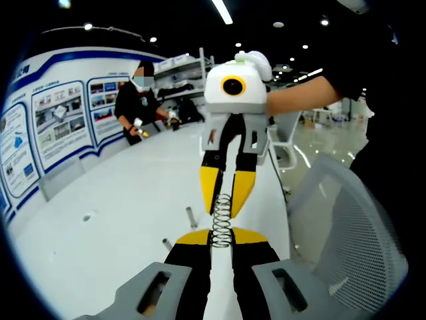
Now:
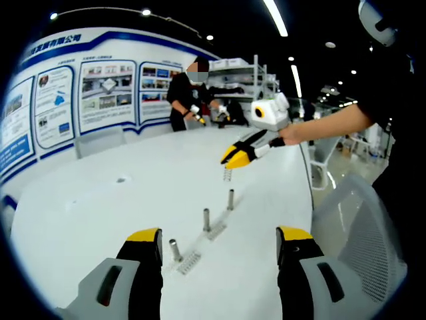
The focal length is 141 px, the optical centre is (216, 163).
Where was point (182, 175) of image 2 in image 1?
[141, 197]
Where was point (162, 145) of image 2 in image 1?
[119, 164]
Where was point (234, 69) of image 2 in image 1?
[181, 66]
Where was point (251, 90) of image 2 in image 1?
[200, 84]
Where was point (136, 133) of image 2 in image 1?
[96, 156]
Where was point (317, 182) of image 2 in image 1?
[285, 161]
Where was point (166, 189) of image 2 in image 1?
[129, 218]
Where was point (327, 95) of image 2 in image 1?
[280, 73]
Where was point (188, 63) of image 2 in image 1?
[133, 70]
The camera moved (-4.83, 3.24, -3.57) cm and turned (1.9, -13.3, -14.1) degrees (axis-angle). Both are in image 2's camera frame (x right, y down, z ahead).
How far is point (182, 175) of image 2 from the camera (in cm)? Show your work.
Match in image 1: (141, 197)
Lens distortion: too large to triangulate
Depth by eye ≈ 50.2 cm
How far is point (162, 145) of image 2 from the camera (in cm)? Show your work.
Match in image 1: (119, 164)
Lens distortion: too large to triangulate
Depth by eye ≈ 88.9 cm
